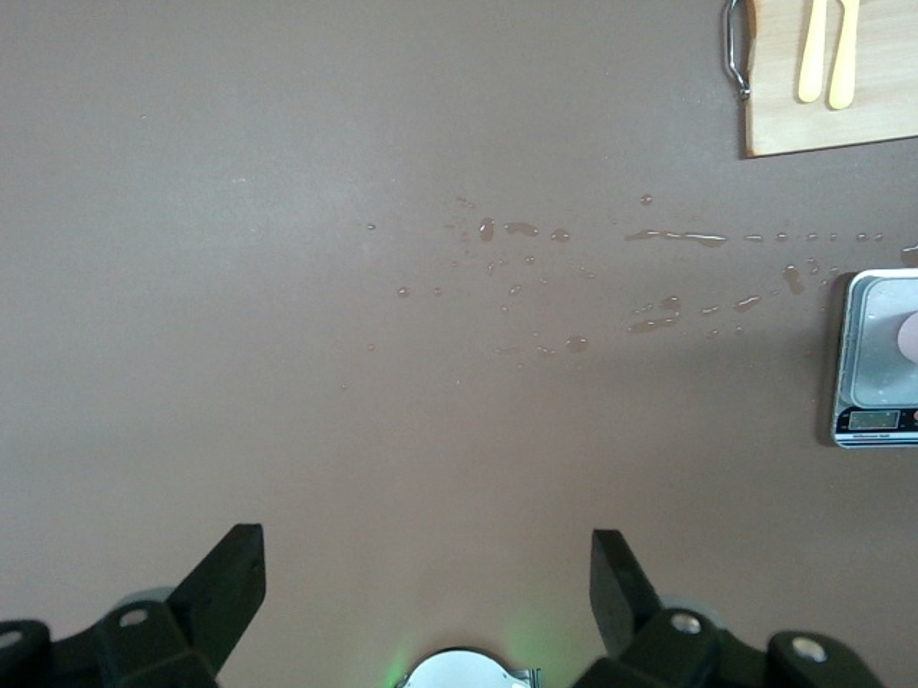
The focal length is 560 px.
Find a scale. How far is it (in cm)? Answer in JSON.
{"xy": [868, 364], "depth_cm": 59.5}
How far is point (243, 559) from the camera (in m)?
0.135
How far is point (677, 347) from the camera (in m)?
0.635
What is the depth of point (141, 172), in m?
0.602
